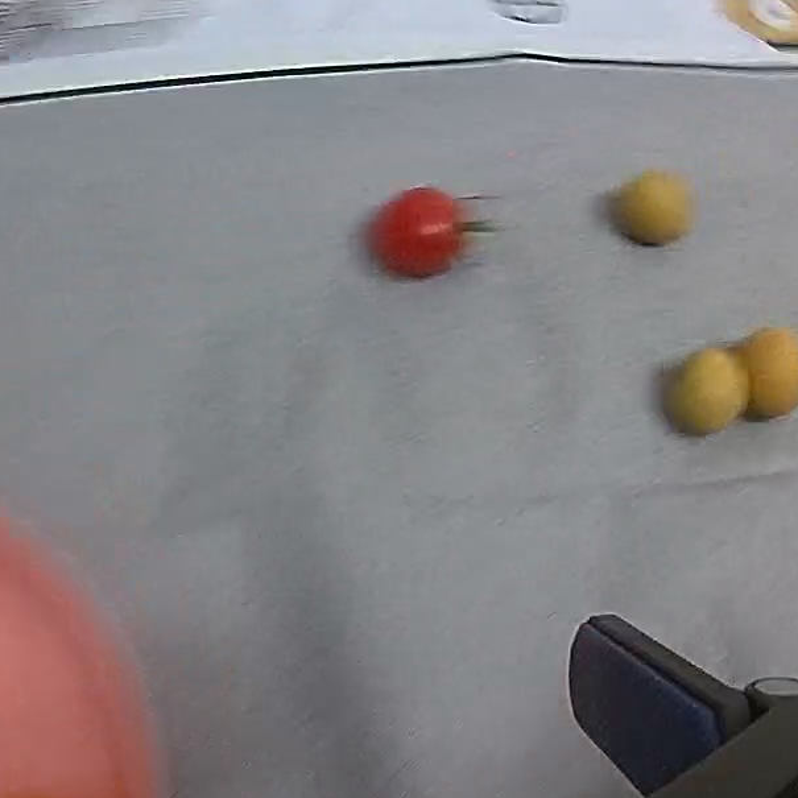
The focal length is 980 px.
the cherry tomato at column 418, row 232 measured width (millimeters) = 35
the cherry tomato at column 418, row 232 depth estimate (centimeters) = 34
